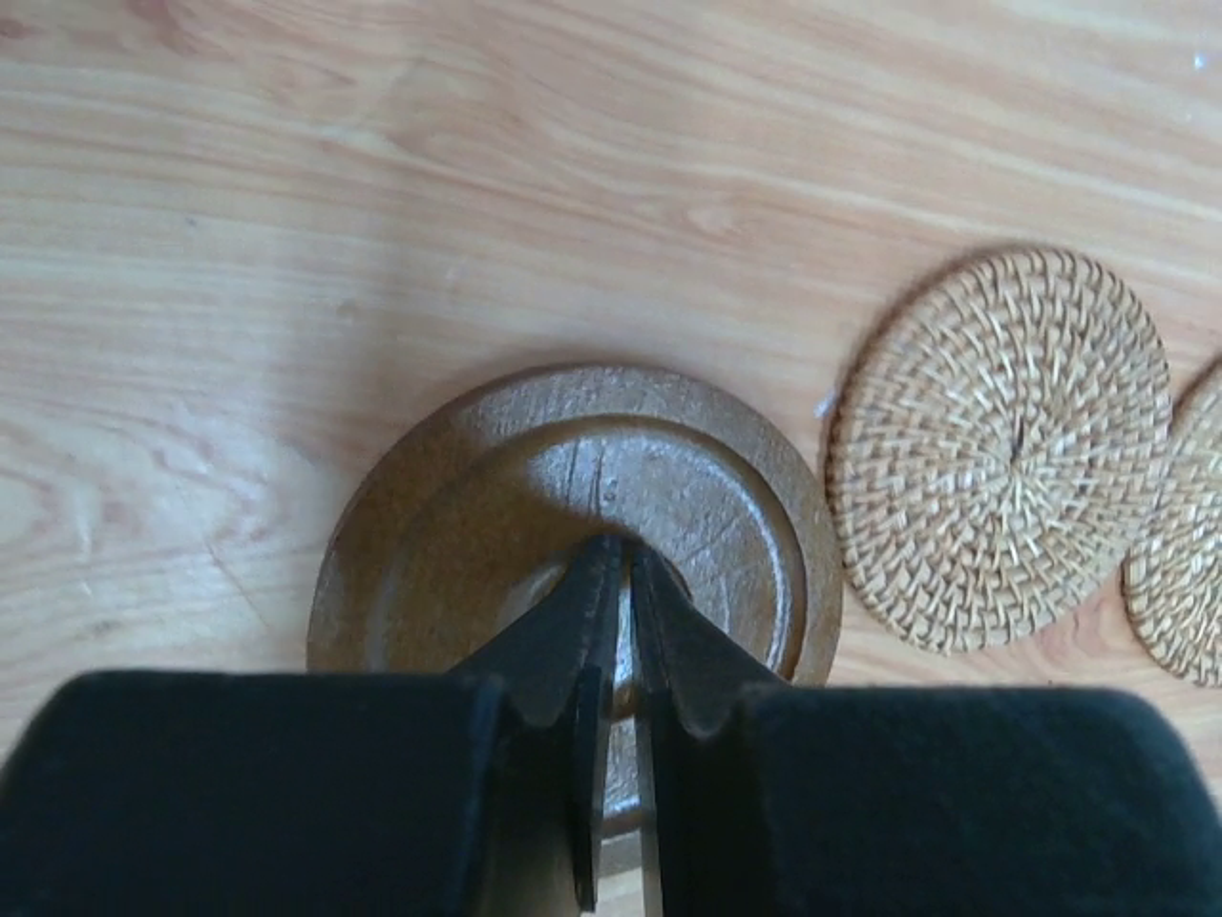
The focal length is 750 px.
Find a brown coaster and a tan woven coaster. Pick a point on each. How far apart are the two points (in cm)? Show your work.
Brown coaster: at (455, 533), depth ≈ 13.6 cm
Tan woven coaster: at (999, 438), depth ≈ 18.0 cm
Gap across the image ≈ 12.3 cm
Depth gap = 18.0 - 13.6 = 4.4 cm
Distance = sqrt(gap across the image^2 + depth gap^2) = sqrt(12.3^2 + 4.4^2) = 13.1 cm
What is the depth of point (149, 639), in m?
0.130
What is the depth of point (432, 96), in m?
0.127
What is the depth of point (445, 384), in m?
0.138
